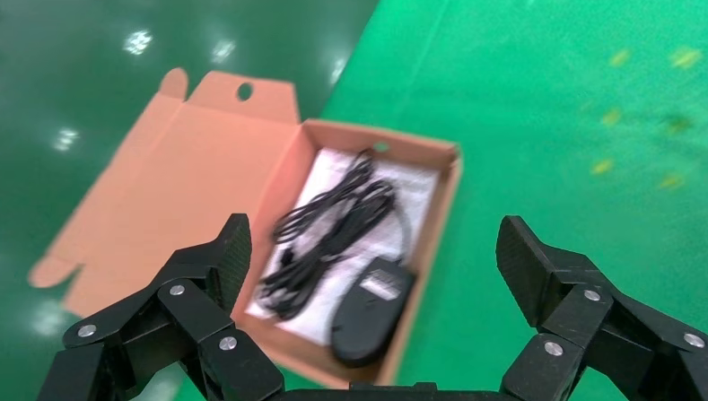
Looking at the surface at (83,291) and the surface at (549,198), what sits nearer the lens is the surface at (549,198).
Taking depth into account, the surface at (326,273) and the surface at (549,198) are 226mm apart.
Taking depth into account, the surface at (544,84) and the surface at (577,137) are 74mm apart.
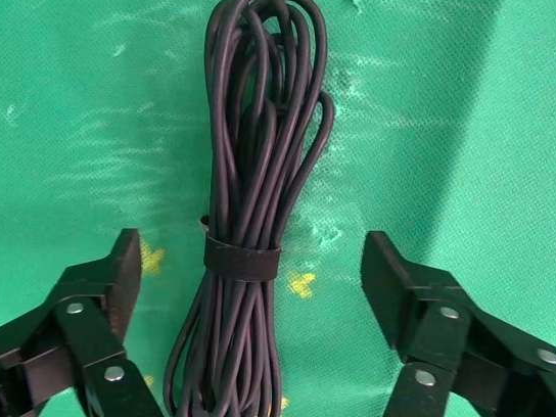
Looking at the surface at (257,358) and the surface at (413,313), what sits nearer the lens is the surface at (413,313).
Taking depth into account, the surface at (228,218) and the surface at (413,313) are 67mm apart.
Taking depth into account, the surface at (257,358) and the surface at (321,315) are 37mm apart.
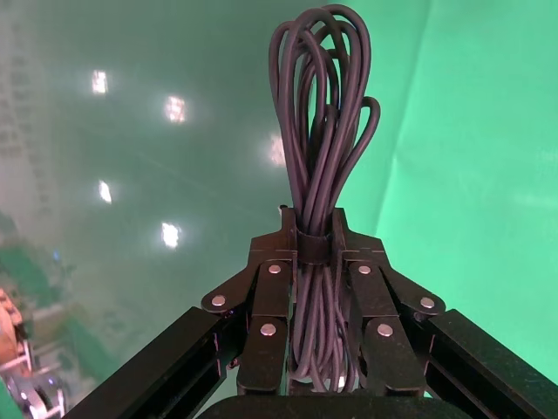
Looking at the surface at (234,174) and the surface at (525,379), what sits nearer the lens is the surface at (525,379).
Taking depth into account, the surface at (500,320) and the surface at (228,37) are 442mm apart.
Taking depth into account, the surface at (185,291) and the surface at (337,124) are 618mm apart.
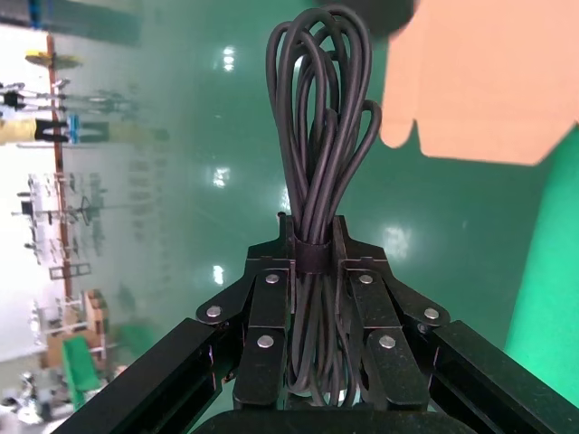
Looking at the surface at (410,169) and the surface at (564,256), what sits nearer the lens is the surface at (564,256).
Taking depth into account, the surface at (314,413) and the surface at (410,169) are 522mm apart.
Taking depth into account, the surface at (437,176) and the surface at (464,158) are 43mm apart.
